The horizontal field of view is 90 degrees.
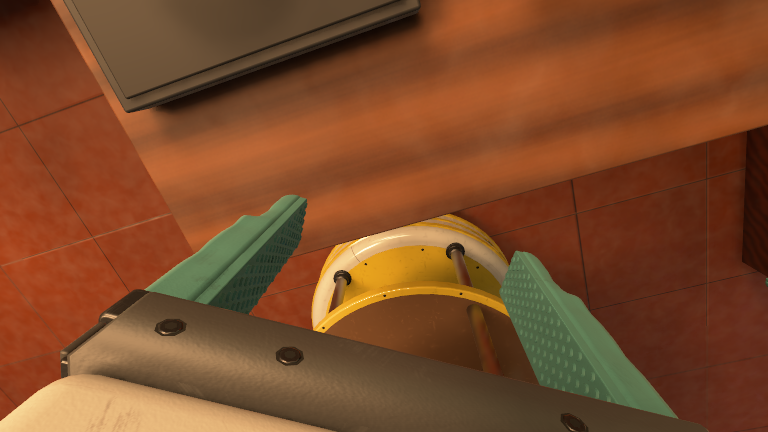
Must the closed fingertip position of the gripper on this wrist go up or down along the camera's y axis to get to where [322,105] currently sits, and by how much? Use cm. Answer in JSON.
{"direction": "up", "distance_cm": 8.9}

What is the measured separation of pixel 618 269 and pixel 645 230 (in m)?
0.144

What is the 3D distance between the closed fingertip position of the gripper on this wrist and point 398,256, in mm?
800

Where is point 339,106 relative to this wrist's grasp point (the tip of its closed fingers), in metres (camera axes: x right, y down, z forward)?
(-0.040, -0.088, 0.072)

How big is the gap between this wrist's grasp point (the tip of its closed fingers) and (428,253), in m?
0.800

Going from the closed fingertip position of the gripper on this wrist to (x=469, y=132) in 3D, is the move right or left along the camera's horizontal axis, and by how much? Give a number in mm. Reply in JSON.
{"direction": "right", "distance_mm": 48}

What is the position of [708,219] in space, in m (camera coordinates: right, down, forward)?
(0.956, 0.010, 1.134)

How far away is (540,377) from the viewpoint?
129 mm

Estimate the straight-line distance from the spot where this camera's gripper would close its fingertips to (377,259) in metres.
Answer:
0.806

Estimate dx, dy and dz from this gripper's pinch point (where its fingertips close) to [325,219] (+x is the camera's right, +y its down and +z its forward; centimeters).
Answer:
(-5.4, -1.2, 10.5)

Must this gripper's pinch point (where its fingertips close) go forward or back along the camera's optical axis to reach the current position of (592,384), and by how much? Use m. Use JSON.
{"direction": "back", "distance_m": 0.082}

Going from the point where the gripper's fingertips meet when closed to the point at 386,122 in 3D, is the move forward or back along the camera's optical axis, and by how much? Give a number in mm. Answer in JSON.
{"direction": "forward", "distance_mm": 76}

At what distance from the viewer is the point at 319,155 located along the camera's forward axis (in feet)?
0.887

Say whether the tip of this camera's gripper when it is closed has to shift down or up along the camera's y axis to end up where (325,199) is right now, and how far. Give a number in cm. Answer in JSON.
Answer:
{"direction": "up", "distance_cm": 2.7}

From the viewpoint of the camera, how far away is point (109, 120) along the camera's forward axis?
3.490 ft

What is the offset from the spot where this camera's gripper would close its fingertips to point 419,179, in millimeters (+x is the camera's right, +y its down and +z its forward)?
(15, -41, 91)

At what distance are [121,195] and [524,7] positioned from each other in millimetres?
1265

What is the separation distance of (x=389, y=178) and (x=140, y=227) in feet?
3.896

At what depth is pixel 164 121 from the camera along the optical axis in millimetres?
264

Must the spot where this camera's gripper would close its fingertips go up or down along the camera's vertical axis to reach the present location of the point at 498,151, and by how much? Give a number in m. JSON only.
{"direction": "up", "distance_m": 0.059}
